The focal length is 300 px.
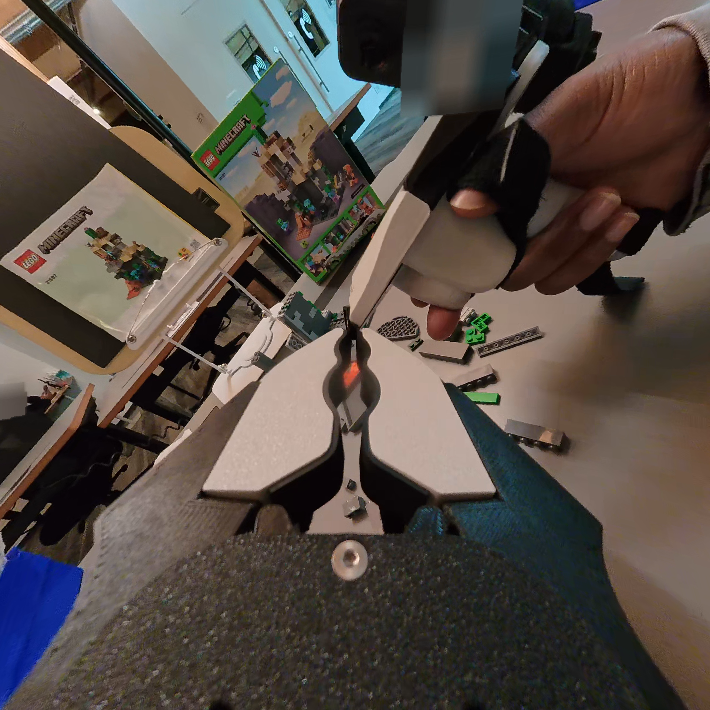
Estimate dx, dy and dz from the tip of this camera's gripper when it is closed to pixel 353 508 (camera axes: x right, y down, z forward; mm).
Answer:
(0, 130, 90)

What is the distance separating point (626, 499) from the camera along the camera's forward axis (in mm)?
150

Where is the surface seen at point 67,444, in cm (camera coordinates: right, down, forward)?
(-131.9, 41.0, 136.9)

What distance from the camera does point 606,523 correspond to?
5.87 inches

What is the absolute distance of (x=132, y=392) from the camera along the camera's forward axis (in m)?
1.41

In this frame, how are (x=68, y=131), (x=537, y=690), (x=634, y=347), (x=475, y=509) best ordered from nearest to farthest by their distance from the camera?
(x=537, y=690) < (x=475, y=509) < (x=634, y=347) < (x=68, y=131)

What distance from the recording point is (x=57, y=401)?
3.21 meters

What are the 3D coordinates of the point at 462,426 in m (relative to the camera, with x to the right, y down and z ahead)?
(0.029, 0.019, 0.080)

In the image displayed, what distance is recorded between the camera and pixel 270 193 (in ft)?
1.59

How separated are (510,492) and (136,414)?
486.3cm

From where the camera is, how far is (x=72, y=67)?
13.512ft

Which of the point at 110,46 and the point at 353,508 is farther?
the point at 110,46

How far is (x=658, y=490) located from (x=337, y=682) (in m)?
0.18

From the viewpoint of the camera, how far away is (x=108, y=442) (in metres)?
1.52

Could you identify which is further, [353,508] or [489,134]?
[353,508]

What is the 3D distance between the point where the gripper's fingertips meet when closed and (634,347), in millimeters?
180

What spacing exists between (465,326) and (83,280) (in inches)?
20.35

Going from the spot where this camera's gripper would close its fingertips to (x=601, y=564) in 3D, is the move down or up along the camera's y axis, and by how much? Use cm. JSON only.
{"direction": "down", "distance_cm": 4.7}

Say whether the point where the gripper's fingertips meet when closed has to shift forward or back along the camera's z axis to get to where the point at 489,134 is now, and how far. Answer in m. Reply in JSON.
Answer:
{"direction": "back", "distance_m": 0.028}

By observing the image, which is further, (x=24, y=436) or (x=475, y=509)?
(x=24, y=436)

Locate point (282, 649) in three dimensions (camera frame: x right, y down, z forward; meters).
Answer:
(-0.010, 0.040, 0.040)

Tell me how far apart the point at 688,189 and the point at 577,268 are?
0.05 meters

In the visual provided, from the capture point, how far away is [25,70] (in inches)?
16.65

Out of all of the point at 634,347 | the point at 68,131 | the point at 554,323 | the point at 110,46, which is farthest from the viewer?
the point at 110,46

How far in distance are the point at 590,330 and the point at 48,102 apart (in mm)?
727

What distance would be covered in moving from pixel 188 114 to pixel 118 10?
3.219 ft

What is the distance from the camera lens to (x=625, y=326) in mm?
195
